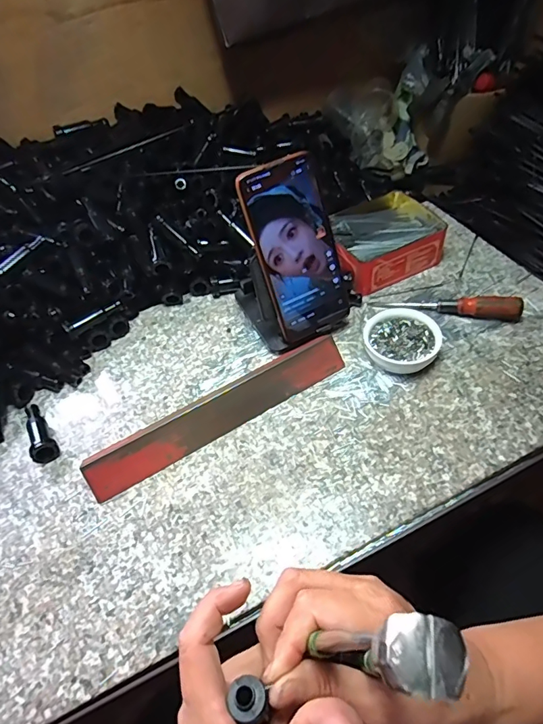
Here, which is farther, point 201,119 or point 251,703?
point 201,119

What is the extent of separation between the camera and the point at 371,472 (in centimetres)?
39.5

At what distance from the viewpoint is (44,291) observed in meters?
0.495

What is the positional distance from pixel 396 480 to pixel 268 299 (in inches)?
8.08

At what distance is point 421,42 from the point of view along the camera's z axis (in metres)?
0.692

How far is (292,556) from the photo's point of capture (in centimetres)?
35.8

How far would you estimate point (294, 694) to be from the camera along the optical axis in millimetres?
222

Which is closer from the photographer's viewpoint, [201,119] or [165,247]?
[165,247]

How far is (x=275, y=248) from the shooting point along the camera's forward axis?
434 millimetres

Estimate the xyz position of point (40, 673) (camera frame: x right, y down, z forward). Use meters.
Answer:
(-0.162, 0.218, 0.324)

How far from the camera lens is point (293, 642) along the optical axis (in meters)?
0.230

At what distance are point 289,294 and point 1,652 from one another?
37.0 centimetres

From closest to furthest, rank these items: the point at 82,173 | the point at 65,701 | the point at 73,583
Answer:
the point at 65,701 < the point at 73,583 < the point at 82,173

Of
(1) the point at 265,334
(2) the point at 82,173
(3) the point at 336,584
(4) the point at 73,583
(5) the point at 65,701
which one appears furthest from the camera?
(2) the point at 82,173

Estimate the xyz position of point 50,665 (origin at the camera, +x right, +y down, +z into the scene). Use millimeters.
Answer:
(-155, 214, 326)

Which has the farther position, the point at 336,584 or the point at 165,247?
the point at 165,247

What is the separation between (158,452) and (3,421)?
0.174 m

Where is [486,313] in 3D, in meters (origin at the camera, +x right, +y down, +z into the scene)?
(0.226, -0.052, 0.487)

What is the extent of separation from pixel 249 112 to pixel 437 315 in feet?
1.413

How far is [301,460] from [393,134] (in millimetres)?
594

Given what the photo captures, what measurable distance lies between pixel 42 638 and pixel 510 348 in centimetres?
47.9

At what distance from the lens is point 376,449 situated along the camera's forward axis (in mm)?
408

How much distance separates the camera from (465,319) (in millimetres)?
497
